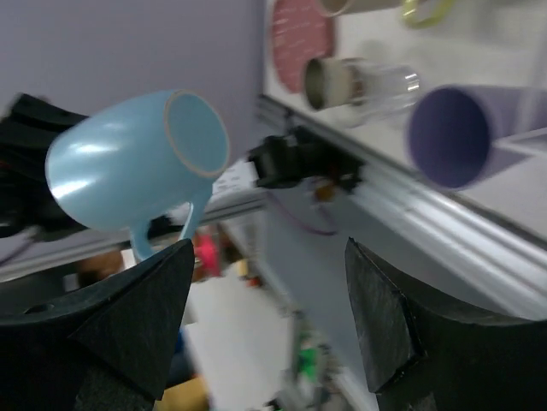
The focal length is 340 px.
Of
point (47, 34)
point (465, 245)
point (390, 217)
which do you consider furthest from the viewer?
point (47, 34)

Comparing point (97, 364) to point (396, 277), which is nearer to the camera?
point (97, 364)

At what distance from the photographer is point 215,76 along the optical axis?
768mm

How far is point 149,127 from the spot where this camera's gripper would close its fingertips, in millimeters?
106

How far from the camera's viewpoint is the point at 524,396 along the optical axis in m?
0.044

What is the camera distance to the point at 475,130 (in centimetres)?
33.1

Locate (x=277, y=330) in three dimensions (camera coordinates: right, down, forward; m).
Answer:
(-0.026, 1.075, 2.839)

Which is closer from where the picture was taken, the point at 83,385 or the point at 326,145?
the point at 83,385

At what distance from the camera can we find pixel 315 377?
88.2cm

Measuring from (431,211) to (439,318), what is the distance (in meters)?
0.434

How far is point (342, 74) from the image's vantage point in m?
0.474

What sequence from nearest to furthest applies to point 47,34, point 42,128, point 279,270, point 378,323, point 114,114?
point 378,323, point 114,114, point 42,128, point 47,34, point 279,270

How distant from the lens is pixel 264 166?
56.9 cm

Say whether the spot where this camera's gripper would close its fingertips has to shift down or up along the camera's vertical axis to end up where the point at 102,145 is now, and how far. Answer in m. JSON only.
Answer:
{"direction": "up", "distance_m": 0.054}

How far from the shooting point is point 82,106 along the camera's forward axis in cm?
66.7

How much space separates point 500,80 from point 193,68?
0.599 m

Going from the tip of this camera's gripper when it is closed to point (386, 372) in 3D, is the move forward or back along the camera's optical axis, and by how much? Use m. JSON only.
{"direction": "back", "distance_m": 0.061}

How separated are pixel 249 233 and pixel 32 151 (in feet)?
2.896

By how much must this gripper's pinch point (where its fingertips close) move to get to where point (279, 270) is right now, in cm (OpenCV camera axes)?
(0.1, 17.6, 83.9)

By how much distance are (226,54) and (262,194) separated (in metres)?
0.384

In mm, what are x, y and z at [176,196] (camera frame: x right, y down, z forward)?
(-68, -5, 219)

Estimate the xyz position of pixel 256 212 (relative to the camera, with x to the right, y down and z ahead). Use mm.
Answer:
(-73, 27, 1039)

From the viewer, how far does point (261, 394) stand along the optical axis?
96.67 inches

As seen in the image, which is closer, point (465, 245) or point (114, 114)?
point (114, 114)

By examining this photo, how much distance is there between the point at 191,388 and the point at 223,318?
2.111ft

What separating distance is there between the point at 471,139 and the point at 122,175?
31.9 cm

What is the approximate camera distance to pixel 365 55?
0.501 m
